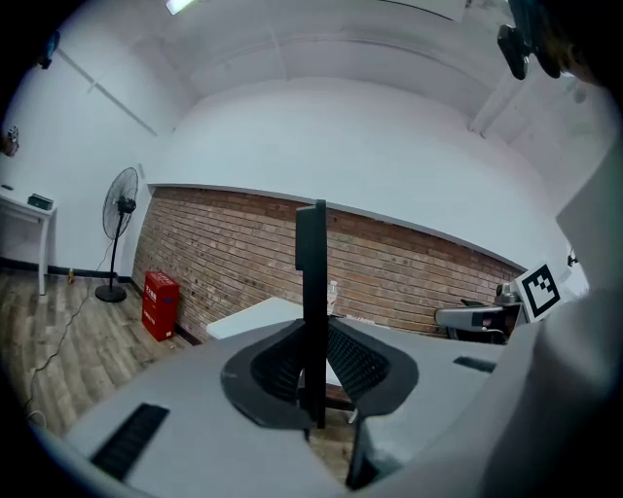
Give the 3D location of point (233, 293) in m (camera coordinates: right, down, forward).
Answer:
(-0.608, 0.353, 1.026)

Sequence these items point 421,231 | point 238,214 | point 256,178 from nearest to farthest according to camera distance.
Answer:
point 421,231 → point 256,178 → point 238,214

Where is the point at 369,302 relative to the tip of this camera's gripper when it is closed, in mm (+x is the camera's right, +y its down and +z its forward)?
(364, 304, 783)

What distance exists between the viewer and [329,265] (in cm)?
96.7

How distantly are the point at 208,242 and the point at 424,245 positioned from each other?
171.7 cm

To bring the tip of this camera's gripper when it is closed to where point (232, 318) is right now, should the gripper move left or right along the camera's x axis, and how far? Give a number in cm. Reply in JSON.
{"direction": "left", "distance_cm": 32.3}

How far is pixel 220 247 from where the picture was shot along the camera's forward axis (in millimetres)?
1104

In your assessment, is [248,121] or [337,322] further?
[248,121]

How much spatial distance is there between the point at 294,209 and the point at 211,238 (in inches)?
30.36

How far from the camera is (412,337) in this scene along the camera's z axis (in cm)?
6.4

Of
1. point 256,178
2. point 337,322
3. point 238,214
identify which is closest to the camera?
point 337,322

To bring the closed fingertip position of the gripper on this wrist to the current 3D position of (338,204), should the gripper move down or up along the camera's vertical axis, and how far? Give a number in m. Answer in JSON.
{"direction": "up", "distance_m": 0.321}

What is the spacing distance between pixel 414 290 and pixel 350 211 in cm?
69.0

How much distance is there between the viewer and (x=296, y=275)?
3.224 feet

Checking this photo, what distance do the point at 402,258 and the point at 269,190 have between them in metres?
1.03

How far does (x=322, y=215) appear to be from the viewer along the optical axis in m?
0.11

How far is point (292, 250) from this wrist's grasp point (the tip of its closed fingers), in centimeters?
91.9

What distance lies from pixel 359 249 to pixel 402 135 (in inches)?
38.58

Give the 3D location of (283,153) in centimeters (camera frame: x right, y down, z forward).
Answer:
(-21.7, -71.9, 99.8)

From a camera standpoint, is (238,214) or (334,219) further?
(238,214)

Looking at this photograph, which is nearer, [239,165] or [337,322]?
[337,322]

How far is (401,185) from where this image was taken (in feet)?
2.75

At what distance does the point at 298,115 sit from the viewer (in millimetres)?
1060

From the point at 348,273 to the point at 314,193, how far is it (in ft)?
1.86

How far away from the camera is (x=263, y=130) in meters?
1.08

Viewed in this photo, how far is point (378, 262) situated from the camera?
0.93 metres

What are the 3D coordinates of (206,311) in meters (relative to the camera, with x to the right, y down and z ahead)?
(-0.893, 0.546, 1.033)
